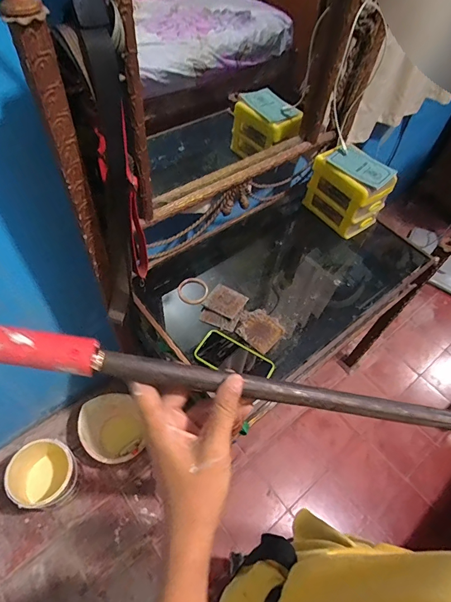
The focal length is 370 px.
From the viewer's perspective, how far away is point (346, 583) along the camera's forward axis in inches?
11.68

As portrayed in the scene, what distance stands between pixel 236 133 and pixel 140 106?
61.0 cm

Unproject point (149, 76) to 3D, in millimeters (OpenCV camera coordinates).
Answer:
(-337, -997, 1651)

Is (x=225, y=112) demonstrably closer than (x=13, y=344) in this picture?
No

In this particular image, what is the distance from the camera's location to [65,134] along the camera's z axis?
0.539 meters

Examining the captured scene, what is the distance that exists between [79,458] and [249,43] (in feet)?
6.445

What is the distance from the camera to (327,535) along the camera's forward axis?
50.6 cm

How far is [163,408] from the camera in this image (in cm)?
29.4

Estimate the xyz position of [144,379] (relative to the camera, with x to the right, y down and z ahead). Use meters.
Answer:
(-0.065, 0.063, 0.298)

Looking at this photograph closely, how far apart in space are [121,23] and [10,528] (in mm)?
1330

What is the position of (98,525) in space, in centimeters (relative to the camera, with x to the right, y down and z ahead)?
(-39.1, 69.0, 114.3)

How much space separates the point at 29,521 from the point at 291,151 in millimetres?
1314

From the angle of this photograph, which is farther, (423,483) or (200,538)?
(423,483)

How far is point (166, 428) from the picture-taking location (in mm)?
280

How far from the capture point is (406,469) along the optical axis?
1275 mm

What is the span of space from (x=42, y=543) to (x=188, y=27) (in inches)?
85.16

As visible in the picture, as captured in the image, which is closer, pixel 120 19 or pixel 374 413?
pixel 374 413

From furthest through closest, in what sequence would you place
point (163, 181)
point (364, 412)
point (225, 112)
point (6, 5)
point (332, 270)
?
point (225, 112) > point (163, 181) > point (332, 270) > point (6, 5) > point (364, 412)

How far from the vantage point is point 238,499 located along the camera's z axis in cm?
122.3

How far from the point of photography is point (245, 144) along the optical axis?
1.134m

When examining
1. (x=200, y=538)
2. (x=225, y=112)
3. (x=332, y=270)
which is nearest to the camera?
(x=200, y=538)

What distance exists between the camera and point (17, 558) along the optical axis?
1083mm

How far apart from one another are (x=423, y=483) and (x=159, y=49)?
207.4cm
